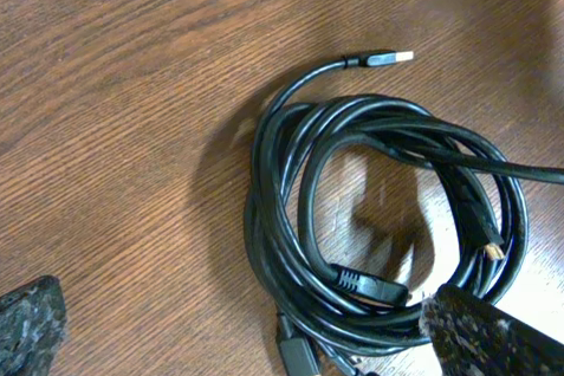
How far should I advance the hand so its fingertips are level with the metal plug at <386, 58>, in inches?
5.4
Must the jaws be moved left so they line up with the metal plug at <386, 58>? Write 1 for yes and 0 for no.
0
